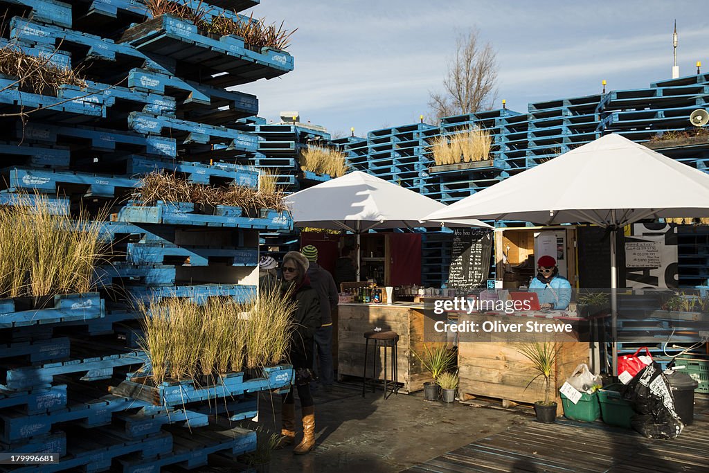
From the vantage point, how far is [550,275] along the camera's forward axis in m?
8.41

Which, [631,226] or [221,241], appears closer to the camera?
[221,241]

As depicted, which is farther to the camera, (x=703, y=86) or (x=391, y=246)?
(x=391, y=246)

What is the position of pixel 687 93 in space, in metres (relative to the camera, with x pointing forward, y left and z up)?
(10.47, -5.53, 2.38)

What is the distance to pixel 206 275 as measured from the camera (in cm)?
609

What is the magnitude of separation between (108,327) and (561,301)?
5.76 meters

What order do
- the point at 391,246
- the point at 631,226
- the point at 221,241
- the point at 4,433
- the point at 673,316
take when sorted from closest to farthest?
the point at 4,433, the point at 221,241, the point at 673,316, the point at 631,226, the point at 391,246

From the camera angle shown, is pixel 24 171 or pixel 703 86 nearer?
pixel 24 171

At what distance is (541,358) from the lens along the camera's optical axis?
7312mm

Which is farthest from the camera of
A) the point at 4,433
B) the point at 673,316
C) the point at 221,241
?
the point at 673,316

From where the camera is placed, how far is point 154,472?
419 centimetres

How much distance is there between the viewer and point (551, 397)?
7348mm

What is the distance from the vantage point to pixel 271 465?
5.46 m

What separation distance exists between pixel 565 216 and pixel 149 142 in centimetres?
656

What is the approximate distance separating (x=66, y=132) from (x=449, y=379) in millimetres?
5654

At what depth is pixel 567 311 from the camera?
7812 millimetres

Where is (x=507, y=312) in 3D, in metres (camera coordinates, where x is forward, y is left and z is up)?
(7.95, -1.93, -0.96)

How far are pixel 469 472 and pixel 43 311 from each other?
3712mm

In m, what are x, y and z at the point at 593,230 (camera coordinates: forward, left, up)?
(10.62, -4.01, 0.09)

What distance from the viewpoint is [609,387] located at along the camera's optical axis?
7.23m

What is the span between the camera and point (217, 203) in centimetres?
504

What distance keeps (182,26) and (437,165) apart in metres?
8.39

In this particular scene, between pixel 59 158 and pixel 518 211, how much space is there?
4614 millimetres
